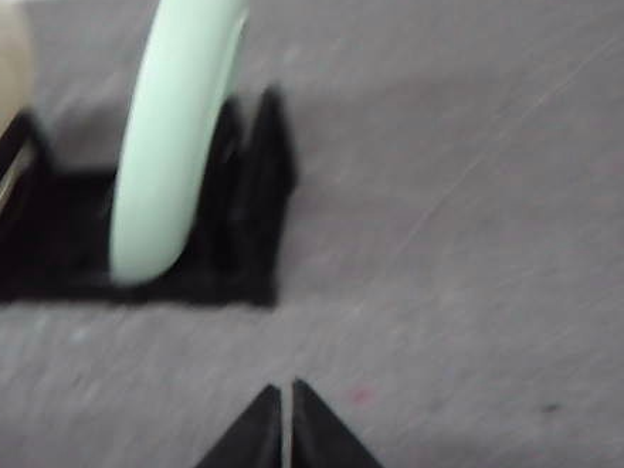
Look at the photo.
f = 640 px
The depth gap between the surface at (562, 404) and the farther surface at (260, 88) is 225 millimeters.
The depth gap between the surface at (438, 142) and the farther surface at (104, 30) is 200 millimeters.
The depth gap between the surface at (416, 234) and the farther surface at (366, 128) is 80 millimeters.
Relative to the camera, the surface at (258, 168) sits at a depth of 351 millimeters.
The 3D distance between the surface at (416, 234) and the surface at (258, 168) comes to 110 millimeters.
